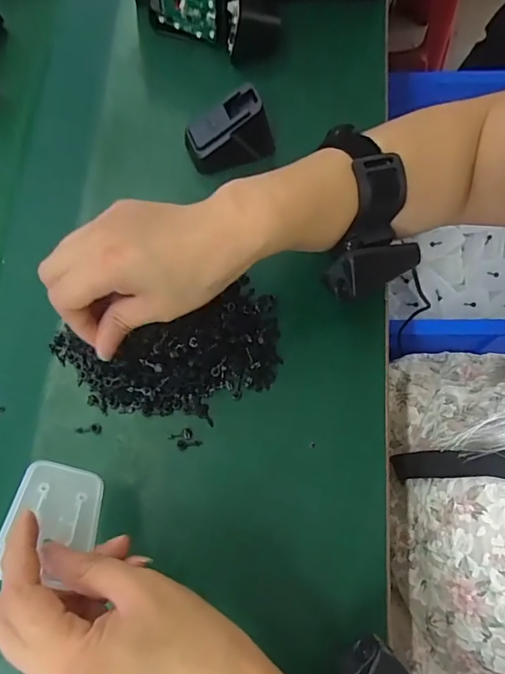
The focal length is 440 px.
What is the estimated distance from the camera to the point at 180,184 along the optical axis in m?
0.413

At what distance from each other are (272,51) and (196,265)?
0.901 ft

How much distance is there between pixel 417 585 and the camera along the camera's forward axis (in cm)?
34.1

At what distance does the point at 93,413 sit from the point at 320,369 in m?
0.169

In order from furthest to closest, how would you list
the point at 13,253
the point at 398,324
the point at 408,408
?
1. the point at 398,324
2. the point at 408,408
3. the point at 13,253

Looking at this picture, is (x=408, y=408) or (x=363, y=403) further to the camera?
(x=408, y=408)

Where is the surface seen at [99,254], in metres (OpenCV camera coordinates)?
(-0.082, -0.039, 0.251)

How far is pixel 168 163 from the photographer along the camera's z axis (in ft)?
1.368

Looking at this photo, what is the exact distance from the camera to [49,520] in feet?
0.731

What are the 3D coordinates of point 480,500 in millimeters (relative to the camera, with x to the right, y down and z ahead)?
(168, 123, 308)

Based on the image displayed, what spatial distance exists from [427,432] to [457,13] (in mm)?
1300

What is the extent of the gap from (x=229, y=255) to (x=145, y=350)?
0.105m

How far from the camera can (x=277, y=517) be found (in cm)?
29.7

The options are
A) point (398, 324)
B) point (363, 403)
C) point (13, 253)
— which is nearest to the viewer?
point (363, 403)

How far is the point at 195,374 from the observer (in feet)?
1.041

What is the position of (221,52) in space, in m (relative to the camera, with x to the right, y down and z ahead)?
(-0.027, -0.236, 0.444)

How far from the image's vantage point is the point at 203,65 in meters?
0.444

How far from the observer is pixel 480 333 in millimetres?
534

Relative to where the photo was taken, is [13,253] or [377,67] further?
[377,67]

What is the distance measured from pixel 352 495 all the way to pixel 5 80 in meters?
0.466

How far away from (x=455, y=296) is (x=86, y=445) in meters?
0.539

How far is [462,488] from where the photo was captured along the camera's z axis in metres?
0.323

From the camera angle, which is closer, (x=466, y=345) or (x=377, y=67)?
(x=377, y=67)
